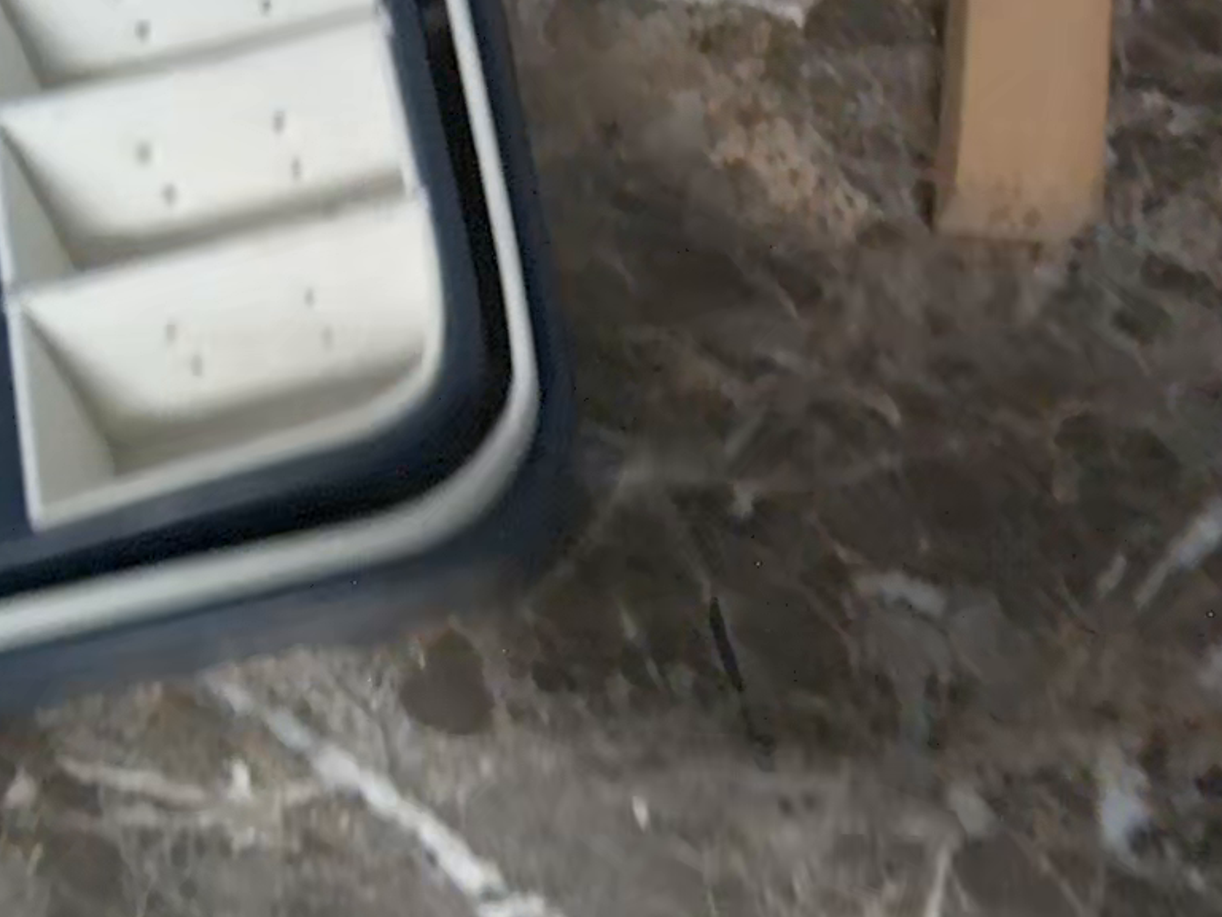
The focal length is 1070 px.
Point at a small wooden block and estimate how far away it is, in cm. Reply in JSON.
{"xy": [1014, 156], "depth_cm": 18.1}
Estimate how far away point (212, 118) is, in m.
0.13
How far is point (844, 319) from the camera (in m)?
0.19
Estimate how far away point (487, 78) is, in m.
0.13
